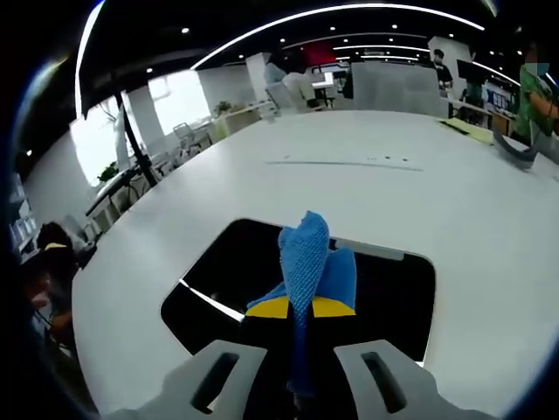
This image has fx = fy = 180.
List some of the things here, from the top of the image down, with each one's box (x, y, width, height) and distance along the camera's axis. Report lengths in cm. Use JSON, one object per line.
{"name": "green potted plant", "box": [214, 101, 17, 16], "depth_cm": 332.4}
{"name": "office chair", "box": [173, 122, 39, 34], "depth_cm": 326.5}
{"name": "black glossy tablet", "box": [162, 219, 274, 142], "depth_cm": 11.6}

